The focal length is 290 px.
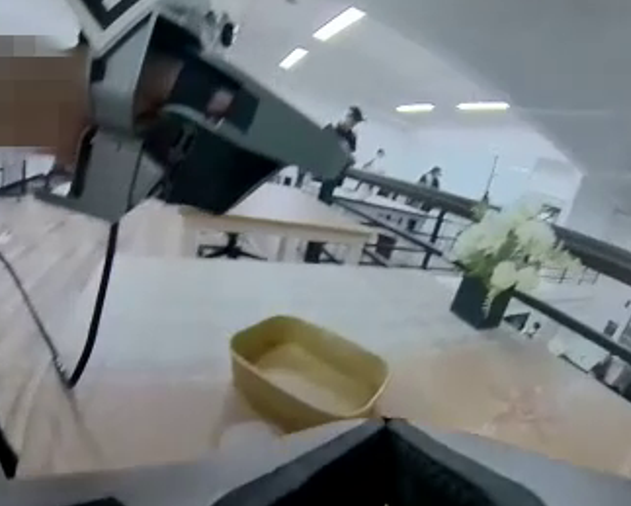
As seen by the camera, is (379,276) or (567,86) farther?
(567,86)

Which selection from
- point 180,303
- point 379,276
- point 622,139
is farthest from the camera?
point 622,139

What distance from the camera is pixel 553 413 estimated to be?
0.963 feet

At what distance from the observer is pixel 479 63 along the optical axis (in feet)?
7.090

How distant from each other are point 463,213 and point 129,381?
1.020 meters

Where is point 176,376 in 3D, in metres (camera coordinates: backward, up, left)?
(-0.301, -0.128, 0.153)

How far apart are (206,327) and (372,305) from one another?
30.3cm

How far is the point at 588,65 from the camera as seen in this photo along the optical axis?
2.031 metres

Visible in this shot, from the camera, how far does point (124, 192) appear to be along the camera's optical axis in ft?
0.526

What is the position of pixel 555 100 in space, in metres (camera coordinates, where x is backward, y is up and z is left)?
(-2.415, 1.813, -2.576)

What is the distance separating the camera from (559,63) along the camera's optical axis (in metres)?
2.098

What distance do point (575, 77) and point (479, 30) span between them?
4.668ft

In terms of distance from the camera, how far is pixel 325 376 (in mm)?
341

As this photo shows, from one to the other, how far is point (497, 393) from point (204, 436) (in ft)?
1.221

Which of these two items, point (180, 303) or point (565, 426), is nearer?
point (565, 426)

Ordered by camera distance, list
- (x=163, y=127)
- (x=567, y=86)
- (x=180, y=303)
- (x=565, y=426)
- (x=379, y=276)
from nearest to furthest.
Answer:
(x=163, y=127), (x=565, y=426), (x=180, y=303), (x=379, y=276), (x=567, y=86)

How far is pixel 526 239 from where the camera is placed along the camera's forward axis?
1.251 feet

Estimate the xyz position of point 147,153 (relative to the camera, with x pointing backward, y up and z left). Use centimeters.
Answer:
(-16.1, 5.6, 9.6)

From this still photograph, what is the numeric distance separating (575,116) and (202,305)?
427.9 centimetres

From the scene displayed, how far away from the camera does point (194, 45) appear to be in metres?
0.128

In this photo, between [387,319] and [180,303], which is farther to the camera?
[387,319]

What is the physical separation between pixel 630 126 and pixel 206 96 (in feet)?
16.983

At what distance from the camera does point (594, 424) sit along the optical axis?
0.263 m
